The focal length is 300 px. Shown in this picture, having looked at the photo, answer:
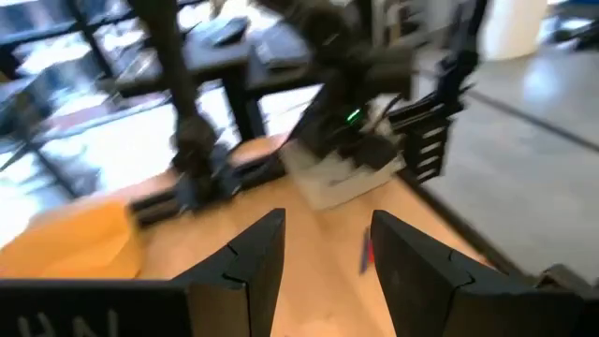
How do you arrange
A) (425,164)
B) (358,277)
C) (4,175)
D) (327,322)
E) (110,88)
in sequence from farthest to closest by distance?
(4,175)
(110,88)
(425,164)
(358,277)
(327,322)

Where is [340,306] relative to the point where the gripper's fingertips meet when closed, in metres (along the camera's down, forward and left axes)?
(0.168, 0.309, -0.043)

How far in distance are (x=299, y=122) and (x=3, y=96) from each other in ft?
6.21

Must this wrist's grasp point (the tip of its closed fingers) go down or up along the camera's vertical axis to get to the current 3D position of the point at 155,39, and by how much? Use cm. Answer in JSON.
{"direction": "up", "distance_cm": 20.5}

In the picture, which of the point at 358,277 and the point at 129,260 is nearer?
the point at 358,277

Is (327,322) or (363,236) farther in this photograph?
(363,236)

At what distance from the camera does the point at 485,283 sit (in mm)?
58

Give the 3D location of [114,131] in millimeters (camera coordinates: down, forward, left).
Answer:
(-370, 2789, 1740)

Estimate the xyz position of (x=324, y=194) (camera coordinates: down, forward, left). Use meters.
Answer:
(0.040, 0.532, -0.039)

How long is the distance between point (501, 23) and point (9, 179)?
14.286 ft

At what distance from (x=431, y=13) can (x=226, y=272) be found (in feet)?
12.36

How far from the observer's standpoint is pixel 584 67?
2.50 meters

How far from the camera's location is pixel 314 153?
45.1cm

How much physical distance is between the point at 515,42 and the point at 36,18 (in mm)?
4179

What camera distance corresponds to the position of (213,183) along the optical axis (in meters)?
0.60

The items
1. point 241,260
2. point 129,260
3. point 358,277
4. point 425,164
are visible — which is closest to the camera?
point 241,260

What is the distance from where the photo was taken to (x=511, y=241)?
53.23 inches

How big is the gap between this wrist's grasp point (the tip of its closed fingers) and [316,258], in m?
0.39

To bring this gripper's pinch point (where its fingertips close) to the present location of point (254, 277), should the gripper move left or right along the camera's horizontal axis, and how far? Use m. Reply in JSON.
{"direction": "left", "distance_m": 0.020}

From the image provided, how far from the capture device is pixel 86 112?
9.660 ft

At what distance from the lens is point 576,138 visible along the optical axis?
6.033 ft

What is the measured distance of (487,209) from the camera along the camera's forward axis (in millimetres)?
1515

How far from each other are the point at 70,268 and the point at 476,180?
5.899ft

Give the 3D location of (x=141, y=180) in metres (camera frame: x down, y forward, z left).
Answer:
(0.021, 0.713, 0.379)

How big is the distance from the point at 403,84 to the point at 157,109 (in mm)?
3133

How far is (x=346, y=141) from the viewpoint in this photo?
18.85 inches

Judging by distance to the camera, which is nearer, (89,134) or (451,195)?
(451,195)
